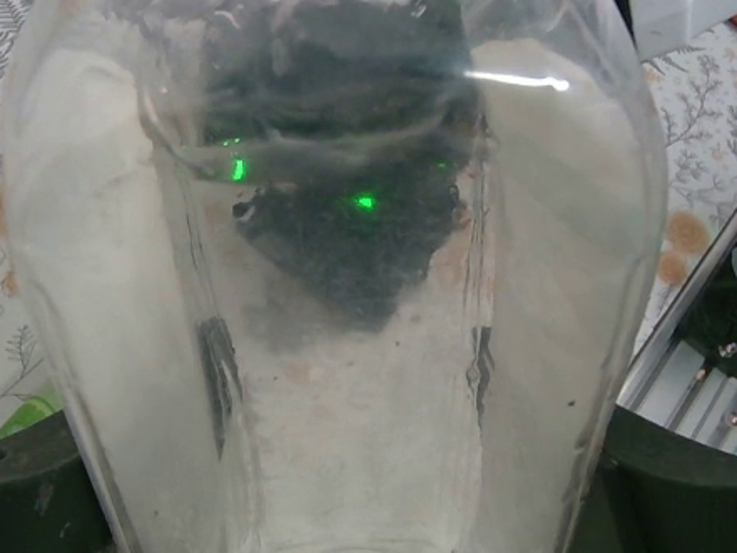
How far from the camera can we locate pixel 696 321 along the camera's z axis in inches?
19.74

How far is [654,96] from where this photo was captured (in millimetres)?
598

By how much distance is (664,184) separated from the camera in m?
0.524

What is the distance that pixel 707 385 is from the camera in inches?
19.32

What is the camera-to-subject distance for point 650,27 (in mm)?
199

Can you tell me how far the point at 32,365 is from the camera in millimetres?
393

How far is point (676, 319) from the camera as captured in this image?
0.507 m

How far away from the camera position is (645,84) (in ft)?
1.895

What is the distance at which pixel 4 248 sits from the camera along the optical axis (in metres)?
0.417

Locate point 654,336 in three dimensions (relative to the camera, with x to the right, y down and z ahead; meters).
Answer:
(0.213, 0.045, 0.497)

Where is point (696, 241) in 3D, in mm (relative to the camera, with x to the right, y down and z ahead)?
(268, -29, 541)
